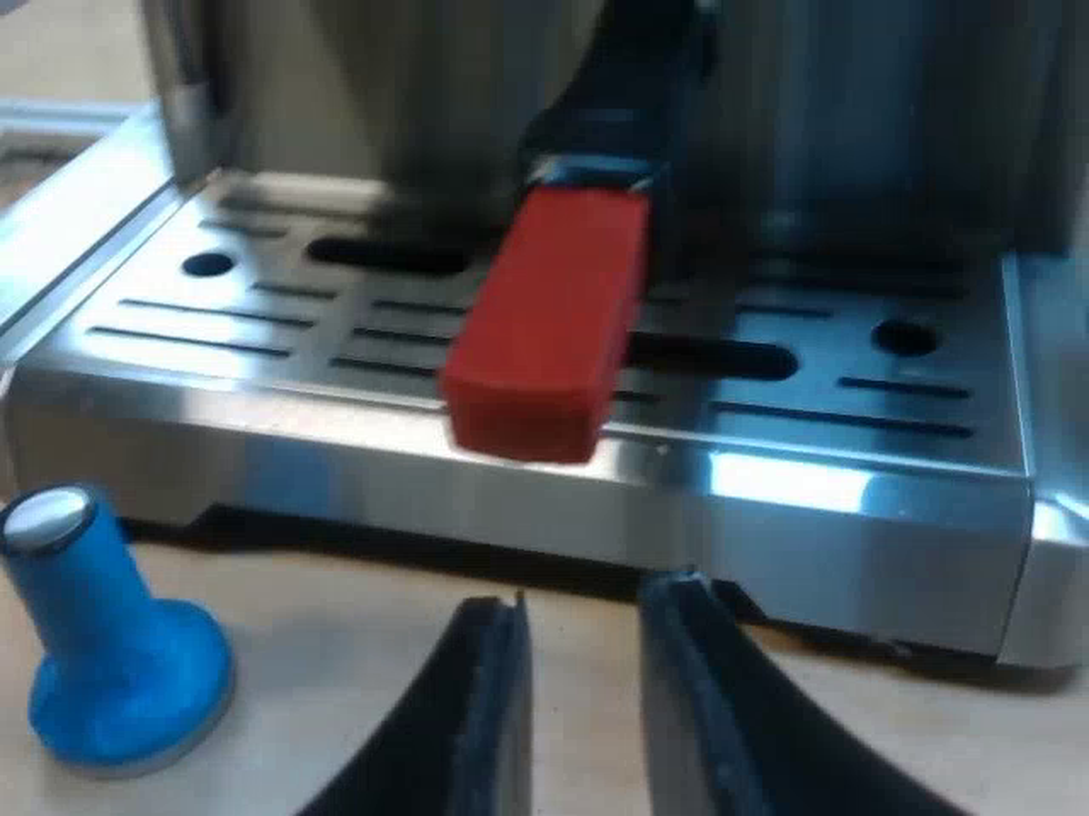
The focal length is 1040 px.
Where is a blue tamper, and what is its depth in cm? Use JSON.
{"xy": [133, 679], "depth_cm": 26.1}
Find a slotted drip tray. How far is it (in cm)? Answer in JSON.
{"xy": [875, 361], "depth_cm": 28.6}
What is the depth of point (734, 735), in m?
0.075
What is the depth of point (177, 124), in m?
0.375
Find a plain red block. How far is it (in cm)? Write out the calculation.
Pixel: (535, 357)
Endpoints: (477, 299), (626, 342)
Span in the image = sqrt((626 - 477)^2 + (342 - 299)^2) = 155 px
Actual span: about 2.2 cm
Depth = focal length * actual span / span in the image = 1040 * 2.2 / 155 = 14.8 cm
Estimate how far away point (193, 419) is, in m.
0.292
